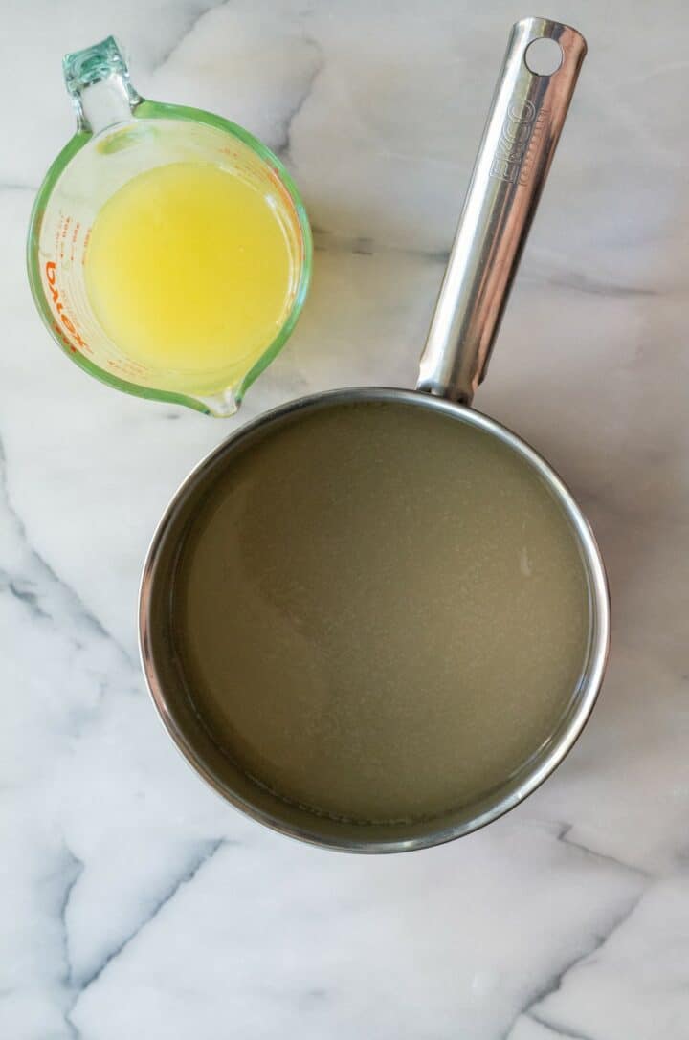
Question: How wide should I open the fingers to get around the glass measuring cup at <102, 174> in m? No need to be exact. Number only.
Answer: 0.11

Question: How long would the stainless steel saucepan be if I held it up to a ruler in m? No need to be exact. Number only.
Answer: 0.31

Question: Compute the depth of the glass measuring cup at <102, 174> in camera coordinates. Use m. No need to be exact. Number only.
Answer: 0.61

